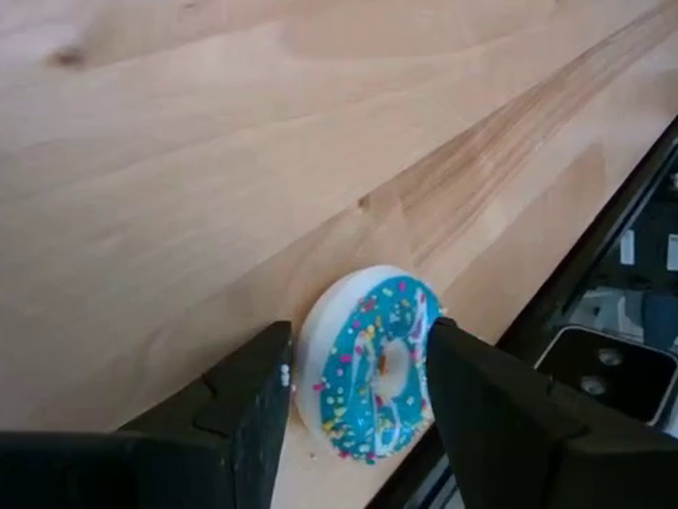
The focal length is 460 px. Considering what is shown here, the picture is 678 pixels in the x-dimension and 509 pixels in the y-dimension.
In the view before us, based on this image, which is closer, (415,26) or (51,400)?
(51,400)

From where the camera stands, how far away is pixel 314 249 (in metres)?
0.11

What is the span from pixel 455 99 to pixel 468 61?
14 mm

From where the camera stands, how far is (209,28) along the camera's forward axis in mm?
80

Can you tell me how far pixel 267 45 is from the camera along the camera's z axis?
0.297 ft

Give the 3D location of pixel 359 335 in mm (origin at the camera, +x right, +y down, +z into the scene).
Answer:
(4, 18, 101)

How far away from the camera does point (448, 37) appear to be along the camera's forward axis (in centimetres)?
13.8

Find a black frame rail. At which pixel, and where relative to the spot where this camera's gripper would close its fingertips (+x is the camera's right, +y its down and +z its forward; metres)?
(637,184), offset (0.198, -0.067, 0.211)

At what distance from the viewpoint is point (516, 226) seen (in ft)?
0.63

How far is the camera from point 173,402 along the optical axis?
0.206ft

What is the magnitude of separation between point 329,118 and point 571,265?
0.19 m

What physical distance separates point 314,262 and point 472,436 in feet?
0.16

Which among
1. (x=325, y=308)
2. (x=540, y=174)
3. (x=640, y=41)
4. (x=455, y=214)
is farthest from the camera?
(x=640, y=41)

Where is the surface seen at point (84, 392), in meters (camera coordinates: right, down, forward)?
(-0.041, 0.022, 0.071)

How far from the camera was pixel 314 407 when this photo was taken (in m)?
0.10

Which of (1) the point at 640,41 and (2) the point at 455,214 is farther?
(1) the point at 640,41

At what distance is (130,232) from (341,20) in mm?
68

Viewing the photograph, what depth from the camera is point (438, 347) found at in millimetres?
91
